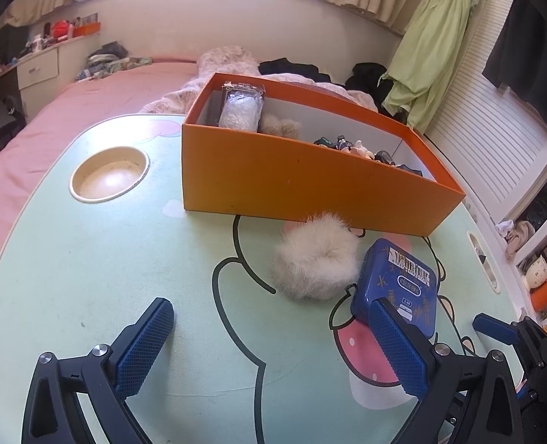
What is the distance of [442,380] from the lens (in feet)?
0.14

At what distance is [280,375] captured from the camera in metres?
0.10

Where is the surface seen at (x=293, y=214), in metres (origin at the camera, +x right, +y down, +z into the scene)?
(0.014, -0.006, 0.168)

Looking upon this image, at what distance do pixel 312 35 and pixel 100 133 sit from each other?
1.32 m

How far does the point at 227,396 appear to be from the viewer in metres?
0.09

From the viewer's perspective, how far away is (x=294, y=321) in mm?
125

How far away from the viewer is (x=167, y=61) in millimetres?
1015

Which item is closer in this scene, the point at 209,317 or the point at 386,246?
the point at 209,317

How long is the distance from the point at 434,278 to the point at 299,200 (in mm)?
122

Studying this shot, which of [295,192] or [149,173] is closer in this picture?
[295,192]

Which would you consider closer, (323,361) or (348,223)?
(323,361)

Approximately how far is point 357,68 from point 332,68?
0.15 metres

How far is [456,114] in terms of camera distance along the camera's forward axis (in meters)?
0.71

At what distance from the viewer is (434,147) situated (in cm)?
86.8

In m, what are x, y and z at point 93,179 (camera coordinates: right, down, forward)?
(-0.165, -0.042, 0.166)

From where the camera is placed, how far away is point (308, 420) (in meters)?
0.09

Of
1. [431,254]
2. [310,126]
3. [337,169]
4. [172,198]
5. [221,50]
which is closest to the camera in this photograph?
[337,169]

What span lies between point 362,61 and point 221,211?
1486 millimetres

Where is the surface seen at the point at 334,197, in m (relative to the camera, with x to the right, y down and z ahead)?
(0.042, -0.017, 0.157)

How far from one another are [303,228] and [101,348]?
0.393 ft

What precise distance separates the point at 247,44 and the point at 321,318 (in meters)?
1.40

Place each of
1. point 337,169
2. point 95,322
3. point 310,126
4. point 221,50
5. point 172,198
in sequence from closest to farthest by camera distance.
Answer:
point 95,322, point 337,169, point 172,198, point 310,126, point 221,50

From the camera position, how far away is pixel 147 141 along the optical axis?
0.20 metres
